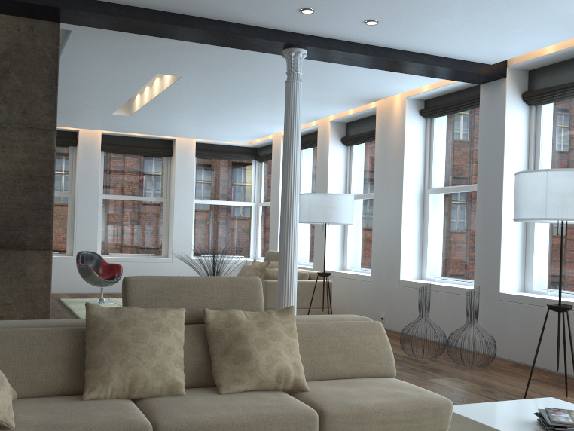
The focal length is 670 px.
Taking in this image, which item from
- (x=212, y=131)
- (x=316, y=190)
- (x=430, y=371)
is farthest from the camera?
(x=212, y=131)

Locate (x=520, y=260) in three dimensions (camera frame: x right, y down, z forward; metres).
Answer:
(2.44, 0.47, 7.06)

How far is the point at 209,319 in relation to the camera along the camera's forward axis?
11.5ft

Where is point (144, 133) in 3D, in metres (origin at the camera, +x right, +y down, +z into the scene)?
(-2.65, -1.52, 12.36)

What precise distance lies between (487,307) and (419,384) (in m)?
1.94

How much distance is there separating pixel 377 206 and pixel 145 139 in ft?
18.6

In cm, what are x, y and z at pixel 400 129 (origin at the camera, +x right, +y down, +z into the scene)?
(146, -111, 871)

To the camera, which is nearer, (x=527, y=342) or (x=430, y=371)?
(x=430, y=371)

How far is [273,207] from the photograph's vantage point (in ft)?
40.6

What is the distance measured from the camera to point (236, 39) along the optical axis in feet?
19.4

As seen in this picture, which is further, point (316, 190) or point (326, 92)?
point (316, 190)

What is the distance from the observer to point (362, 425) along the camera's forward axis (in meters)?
3.19

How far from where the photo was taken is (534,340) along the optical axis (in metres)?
6.48

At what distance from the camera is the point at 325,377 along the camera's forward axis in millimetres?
3698

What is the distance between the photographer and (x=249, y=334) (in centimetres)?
345

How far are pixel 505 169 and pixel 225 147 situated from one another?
754cm

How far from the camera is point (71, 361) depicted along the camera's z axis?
3.18 meters

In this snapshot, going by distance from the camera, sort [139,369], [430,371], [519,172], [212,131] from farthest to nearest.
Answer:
1. [212,131]
2. [430,371]
3. [519,172]
4. [139,369]

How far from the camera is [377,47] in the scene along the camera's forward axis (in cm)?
636

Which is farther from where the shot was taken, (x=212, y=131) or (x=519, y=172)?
(x=212, y=131)

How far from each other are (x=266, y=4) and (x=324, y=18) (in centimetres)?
57

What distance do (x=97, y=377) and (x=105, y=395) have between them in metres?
0.10

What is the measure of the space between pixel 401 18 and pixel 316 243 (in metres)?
5.57
